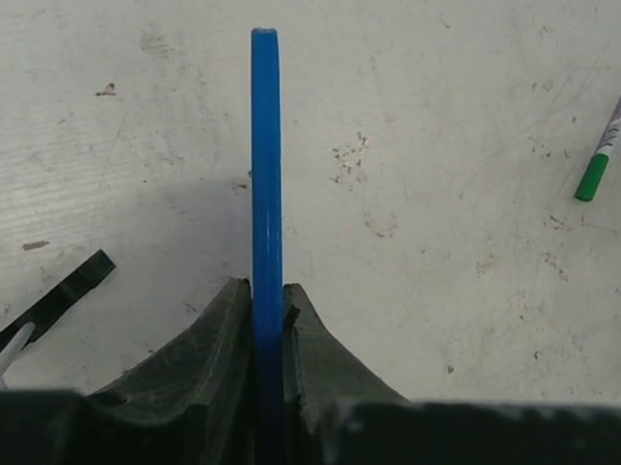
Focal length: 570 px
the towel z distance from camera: no towel visible
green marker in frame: yes
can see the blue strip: yes
